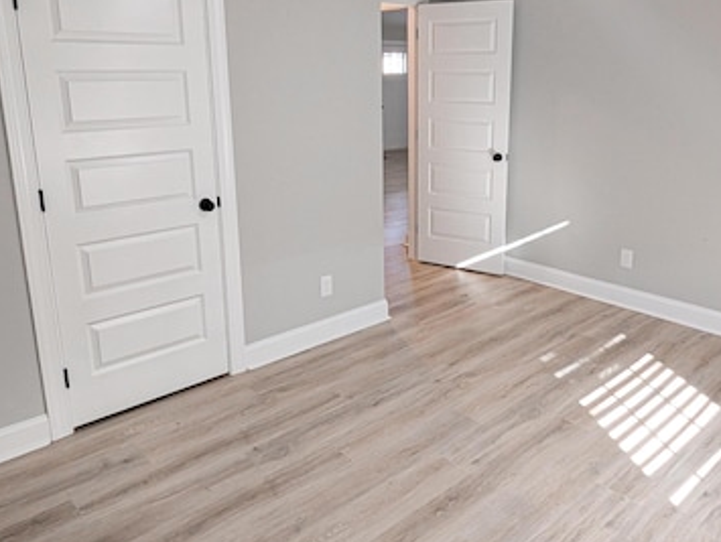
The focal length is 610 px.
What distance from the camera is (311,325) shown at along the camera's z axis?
12.3ft

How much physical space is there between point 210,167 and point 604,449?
227 centimetres

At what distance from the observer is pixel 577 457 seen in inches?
104

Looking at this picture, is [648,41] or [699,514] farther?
[648,41]

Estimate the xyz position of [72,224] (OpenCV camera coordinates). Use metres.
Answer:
(-1.24, -0.22, 2.77)

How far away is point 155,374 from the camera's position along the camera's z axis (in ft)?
10.5

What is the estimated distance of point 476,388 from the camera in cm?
322

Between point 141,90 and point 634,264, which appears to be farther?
point 634,264

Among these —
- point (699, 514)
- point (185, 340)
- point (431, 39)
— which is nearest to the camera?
point (699, 514)

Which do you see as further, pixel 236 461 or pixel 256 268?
pixel 256 268

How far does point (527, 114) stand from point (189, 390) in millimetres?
2999

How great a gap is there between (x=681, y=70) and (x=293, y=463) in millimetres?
3143

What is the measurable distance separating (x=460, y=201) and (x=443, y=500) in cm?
291

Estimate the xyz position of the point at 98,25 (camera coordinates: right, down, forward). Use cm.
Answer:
(-111, -106, 263)

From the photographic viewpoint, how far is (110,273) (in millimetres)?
2932

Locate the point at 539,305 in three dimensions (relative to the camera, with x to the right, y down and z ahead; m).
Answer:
(1.28, 0.23, 4.26)

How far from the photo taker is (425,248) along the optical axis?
526 centimetres

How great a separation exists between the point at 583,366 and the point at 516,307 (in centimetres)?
91

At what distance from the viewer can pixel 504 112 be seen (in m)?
4.46

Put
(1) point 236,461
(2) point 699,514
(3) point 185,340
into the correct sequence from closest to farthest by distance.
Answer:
(2) point 699,514 → (1) point 236,461 → (3) point 185,340

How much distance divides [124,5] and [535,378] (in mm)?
2706

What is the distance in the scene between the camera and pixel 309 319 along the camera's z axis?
3.74m

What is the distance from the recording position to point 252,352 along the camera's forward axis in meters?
3.52
